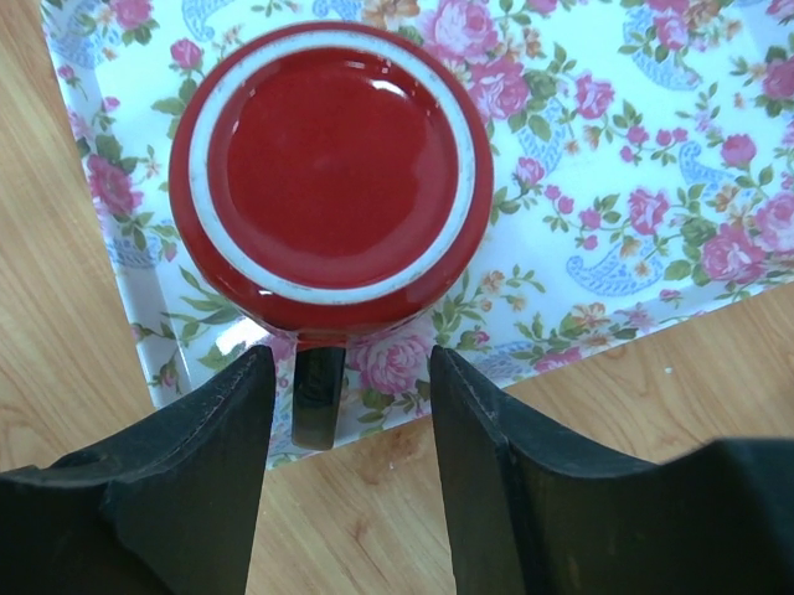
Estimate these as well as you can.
Which way the tray at (689,186) moves to reach the glossy red ceramic mug, left or right in the image: left.
the depth move for the glossy red ceramic mug to reach the tray at (689,186), relative to the camera, is farther
